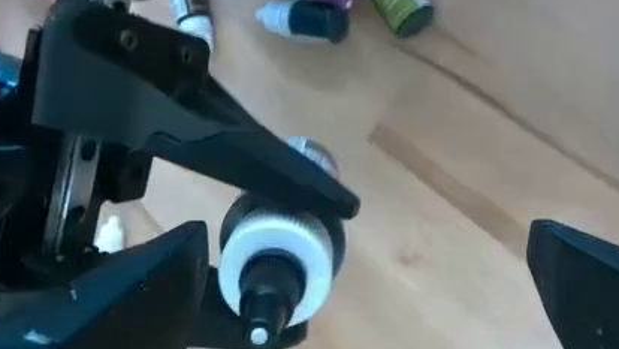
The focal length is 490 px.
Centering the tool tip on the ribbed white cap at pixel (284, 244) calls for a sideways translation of 0.022 m to the left.
